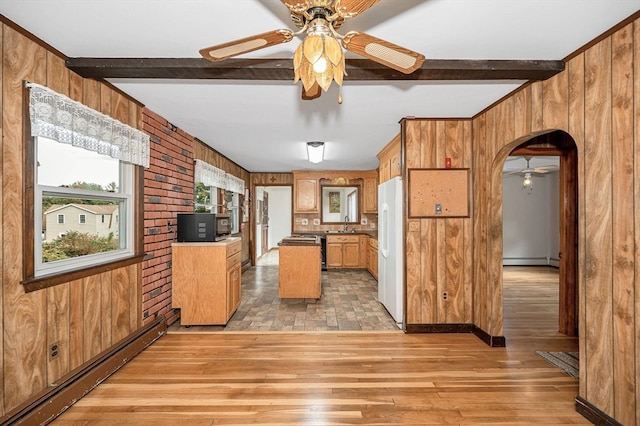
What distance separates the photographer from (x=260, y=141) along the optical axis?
451 centimetres

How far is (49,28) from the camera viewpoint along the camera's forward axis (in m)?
1.81

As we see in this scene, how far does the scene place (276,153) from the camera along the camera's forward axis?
211 inches

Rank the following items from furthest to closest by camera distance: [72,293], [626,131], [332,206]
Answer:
[332,206]
[72,293]
[626,131]

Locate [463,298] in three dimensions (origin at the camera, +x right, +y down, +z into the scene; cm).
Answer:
(158, 94, 338)

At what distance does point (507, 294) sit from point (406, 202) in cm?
308

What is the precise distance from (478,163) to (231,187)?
13.6 feet

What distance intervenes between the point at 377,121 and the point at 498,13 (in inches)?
74.6

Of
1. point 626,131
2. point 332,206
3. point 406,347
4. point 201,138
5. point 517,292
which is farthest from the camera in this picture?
point 332,206

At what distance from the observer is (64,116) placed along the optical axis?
2064mm

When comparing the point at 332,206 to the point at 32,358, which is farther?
the point at 332,206

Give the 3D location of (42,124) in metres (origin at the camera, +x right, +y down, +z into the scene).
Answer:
(-1.75, -0.56, 1.93)

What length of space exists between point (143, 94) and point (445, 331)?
3.87 meters

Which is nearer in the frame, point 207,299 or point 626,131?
point 626,131

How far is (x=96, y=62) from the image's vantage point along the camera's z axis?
2162 mm

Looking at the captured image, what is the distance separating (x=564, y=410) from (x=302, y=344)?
6.84 feet

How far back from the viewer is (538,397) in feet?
7.32

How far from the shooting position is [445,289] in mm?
3381

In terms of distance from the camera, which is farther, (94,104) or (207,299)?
(207,299)

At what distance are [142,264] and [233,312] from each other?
50.5 inches

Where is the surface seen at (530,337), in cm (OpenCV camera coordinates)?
(225, 133, 329)

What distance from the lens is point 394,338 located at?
323cm

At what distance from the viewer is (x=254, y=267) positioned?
7461mm
